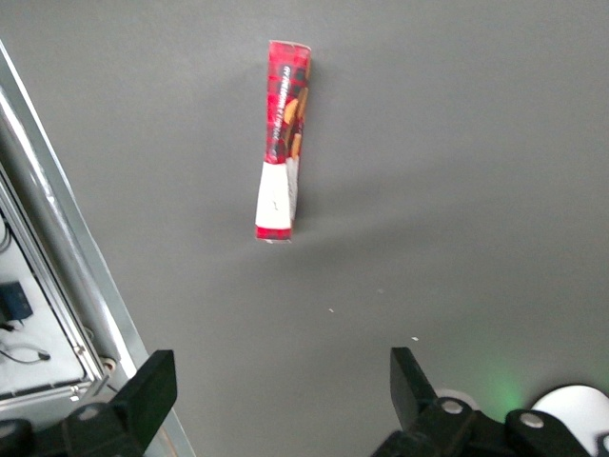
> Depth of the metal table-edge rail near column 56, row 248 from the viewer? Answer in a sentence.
The estimated depth of the metal table-edge rail near column 56, row 248 from the camera is 529 millimetres.
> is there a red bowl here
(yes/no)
No
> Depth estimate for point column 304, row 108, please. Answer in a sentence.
Point column 304, row 108 lies at roughly 451 millimetres from the camera.
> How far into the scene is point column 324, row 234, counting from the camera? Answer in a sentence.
The estimated depth of point column 324, row 234 from the camera is 535 millimetres.
